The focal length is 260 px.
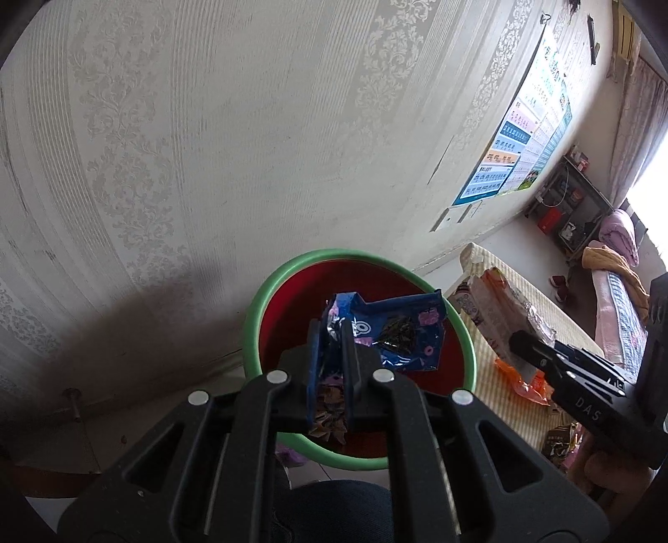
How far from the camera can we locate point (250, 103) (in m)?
0.184

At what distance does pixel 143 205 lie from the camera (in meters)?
0.191

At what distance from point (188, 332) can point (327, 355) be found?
380 mm

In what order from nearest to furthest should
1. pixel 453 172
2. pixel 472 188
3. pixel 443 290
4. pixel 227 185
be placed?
1. pixel 227 185
2. pixel 453 172
3. pixel 472 188
4. pixel 443 290

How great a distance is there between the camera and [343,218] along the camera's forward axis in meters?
0.405

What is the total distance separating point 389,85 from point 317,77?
0.098 metres

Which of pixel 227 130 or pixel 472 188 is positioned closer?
pixel 227 130

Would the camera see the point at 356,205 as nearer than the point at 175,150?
No

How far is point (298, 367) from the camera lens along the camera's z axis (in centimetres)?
8.7

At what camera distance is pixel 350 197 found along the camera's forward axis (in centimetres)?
37.2

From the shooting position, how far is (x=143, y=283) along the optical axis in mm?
255

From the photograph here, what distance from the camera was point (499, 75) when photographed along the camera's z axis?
0.994ft

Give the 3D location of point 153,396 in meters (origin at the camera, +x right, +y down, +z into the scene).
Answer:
(-0.459, 0.346, 0.471)

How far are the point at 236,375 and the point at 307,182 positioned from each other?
0.540 meters

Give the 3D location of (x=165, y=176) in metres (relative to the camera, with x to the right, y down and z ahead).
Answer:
(-0.151, -0.077, 0.187)

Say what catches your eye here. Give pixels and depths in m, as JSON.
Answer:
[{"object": "crumpled white snack packet", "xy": [497, 309], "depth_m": 0.164}, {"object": "blue Oreo wrapper", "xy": [401, 334], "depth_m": 0.162}, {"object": "yellow checked cloth", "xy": [498, 379], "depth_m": 0.270}]

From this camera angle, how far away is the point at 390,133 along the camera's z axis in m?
0.308

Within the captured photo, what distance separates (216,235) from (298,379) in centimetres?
24.5
